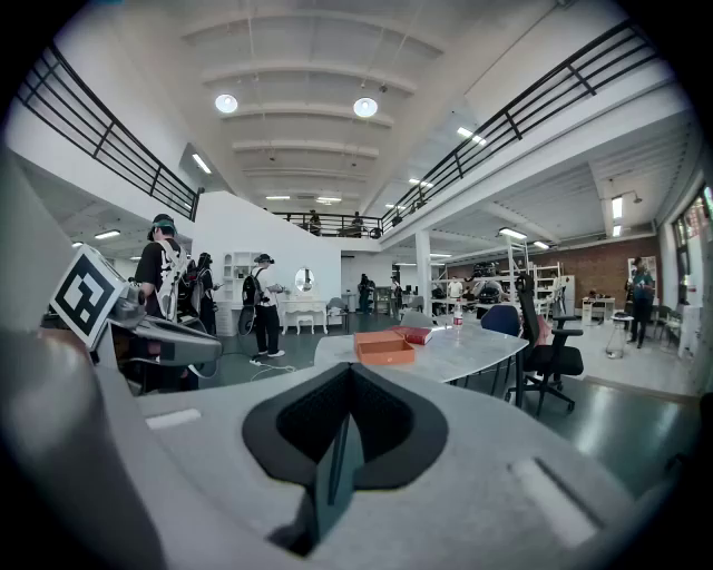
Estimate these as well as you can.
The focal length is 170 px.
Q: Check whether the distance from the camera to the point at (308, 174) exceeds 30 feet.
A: no
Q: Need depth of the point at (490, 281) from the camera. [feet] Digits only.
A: 7.5
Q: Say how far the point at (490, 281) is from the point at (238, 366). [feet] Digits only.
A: 13.1
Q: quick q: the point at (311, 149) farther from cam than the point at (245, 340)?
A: yes
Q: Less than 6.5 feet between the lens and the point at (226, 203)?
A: no
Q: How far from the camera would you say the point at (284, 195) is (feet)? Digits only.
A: 19.8
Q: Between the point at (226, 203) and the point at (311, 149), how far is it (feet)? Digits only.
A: 10.7
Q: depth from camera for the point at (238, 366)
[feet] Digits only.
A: 6.3
